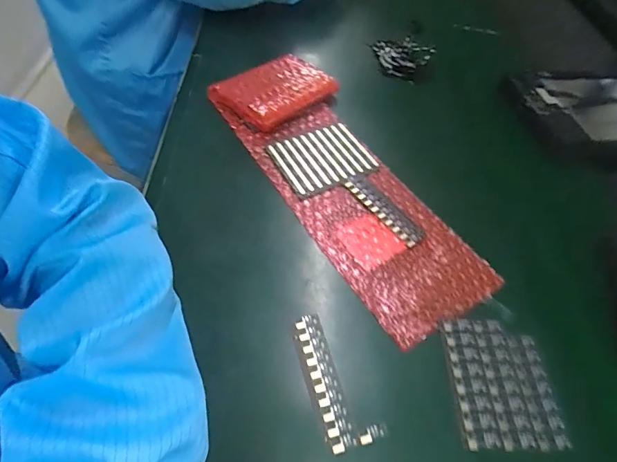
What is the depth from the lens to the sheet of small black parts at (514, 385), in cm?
29.8
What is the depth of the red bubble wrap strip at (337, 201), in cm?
42.2
